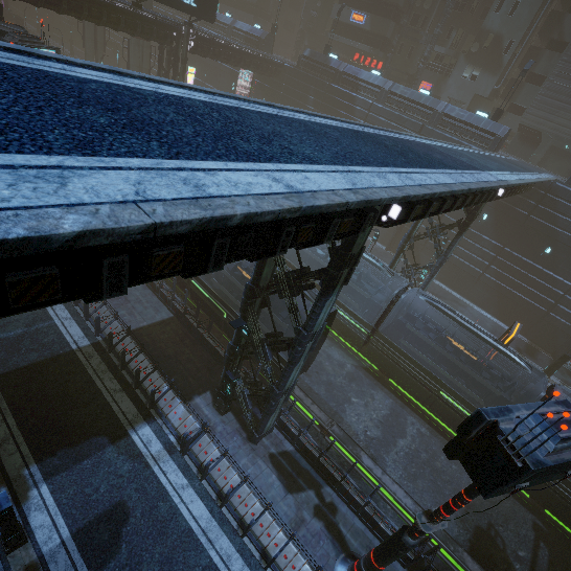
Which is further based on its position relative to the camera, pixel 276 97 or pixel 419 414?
pixel 276 97

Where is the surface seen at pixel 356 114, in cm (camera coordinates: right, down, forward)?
(744, -1777, 3568)

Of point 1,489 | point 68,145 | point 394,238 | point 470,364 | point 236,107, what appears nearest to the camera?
point 68,145

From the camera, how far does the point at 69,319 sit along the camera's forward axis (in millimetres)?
16439

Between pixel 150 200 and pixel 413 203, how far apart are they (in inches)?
314

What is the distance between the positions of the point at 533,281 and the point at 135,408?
3175cm

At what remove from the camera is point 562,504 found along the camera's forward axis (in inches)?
598

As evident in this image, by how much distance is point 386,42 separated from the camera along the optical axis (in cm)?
4230

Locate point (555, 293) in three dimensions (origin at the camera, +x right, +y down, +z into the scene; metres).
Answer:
(22.76, 0.72, 27.55)

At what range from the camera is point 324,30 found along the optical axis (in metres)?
49.1

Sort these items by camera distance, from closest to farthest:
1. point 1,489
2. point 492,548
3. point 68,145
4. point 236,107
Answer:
point 68,145 → point 236,107 → point 1,489 → point 492,548

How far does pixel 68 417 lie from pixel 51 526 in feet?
12.2

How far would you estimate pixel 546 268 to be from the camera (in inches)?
1101

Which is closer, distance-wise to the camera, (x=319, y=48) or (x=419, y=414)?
(x=419, y=414)

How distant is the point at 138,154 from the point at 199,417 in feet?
43.5

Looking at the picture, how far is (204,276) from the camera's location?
2000 cm

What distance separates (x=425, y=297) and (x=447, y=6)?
37038 millimetres

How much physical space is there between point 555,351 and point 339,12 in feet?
133

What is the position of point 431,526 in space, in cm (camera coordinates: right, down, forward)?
(378, 626, 829)

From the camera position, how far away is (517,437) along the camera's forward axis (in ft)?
18.0

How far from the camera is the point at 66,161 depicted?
8.71 ft

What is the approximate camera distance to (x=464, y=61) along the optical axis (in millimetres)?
38791
